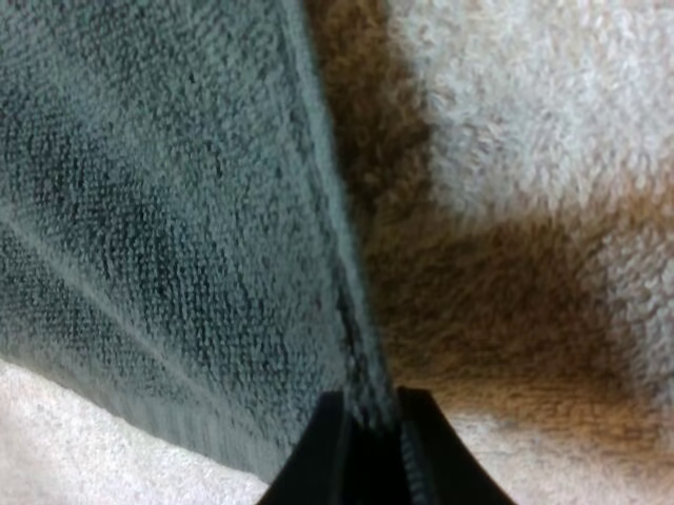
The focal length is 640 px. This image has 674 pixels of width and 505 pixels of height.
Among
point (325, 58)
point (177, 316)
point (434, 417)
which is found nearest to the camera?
point (434, 417)

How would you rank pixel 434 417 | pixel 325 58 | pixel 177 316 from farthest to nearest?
pixel 177 316 → pixel 325 58 → pixel 434 417

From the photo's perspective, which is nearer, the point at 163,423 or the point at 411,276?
the point at 411,276

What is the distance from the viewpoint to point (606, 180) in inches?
4.15

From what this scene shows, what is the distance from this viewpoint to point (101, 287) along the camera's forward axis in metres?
0.17

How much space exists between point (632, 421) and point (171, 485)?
0.16m

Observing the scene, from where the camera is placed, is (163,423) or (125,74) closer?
(125,74)

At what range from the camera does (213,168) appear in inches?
5.42

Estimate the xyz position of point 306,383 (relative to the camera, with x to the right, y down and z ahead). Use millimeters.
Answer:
(-8, 27, 141)

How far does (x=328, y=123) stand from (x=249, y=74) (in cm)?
1.9

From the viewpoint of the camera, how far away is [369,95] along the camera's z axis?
12.1 centimetres

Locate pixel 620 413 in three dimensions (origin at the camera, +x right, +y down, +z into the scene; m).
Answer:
(0.052, 0.028, 0.121)

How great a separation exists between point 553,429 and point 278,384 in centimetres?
6.1

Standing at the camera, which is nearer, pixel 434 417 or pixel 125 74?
pixel 434 417

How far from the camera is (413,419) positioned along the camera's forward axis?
0.265 ft

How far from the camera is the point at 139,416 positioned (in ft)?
0.67

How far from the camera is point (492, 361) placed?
13.1cm

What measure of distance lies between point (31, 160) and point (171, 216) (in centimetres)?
4.7

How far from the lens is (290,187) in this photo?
0.415 ft

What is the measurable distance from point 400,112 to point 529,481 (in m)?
0.08

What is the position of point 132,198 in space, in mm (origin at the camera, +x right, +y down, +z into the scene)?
(-51, -15, 155)

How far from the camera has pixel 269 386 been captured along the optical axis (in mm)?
152

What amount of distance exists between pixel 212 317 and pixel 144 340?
30 mm
